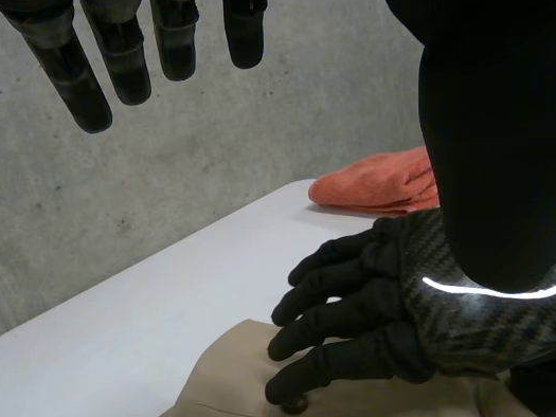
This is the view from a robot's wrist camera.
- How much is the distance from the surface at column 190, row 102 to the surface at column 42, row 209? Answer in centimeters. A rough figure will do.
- About 33 centimeters, straight-line.
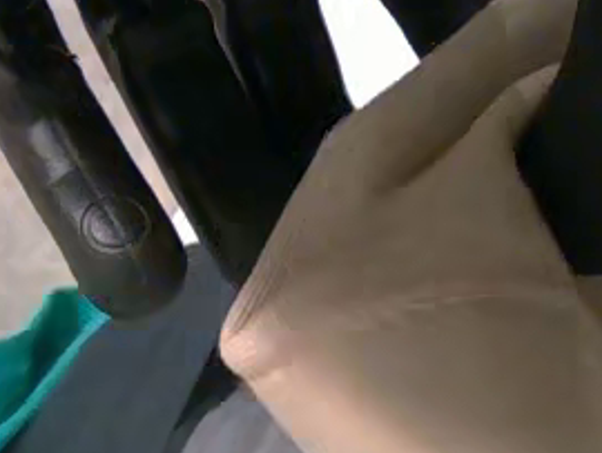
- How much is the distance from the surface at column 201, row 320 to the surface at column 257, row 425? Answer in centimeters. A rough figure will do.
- About 5 centimeters, straight-line.
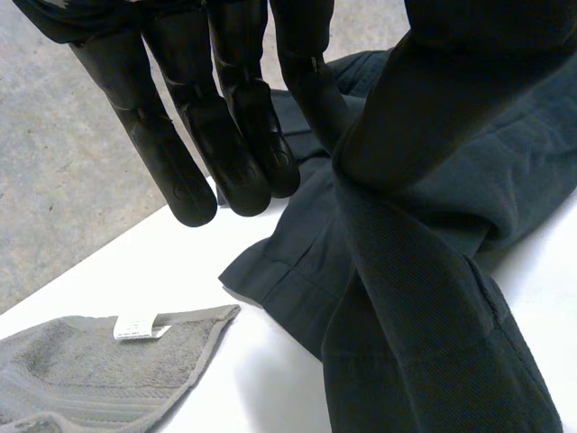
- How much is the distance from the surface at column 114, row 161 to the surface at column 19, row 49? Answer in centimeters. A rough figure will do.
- About 20 centimeters, straight-line.
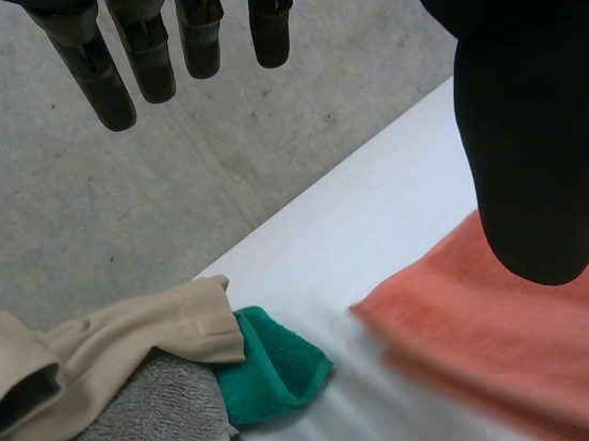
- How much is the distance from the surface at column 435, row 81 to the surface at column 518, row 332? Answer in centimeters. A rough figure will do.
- About 67 centimeters, straight-line.
